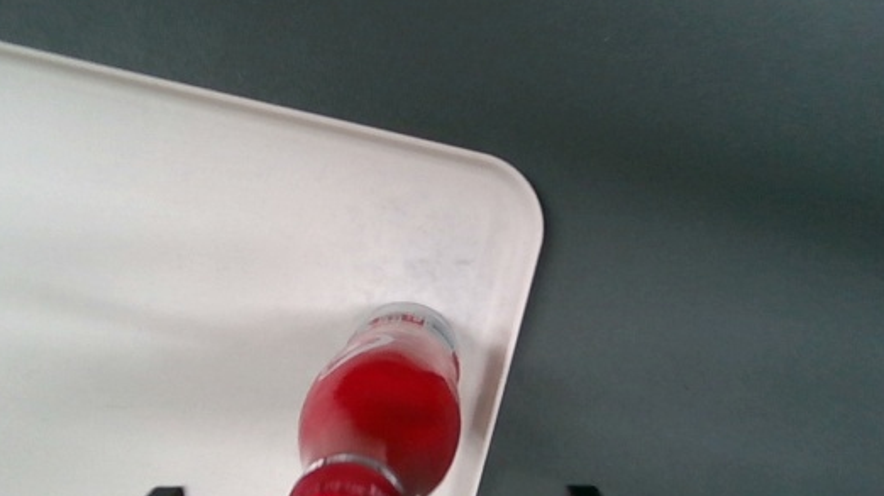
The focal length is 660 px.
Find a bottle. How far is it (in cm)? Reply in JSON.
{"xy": [380, 418], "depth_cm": 19.0}
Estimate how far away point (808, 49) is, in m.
0.297
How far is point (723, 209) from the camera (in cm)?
30.6
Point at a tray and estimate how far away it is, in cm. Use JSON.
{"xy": [117, 271], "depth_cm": 31.9}
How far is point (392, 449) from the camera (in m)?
0.184
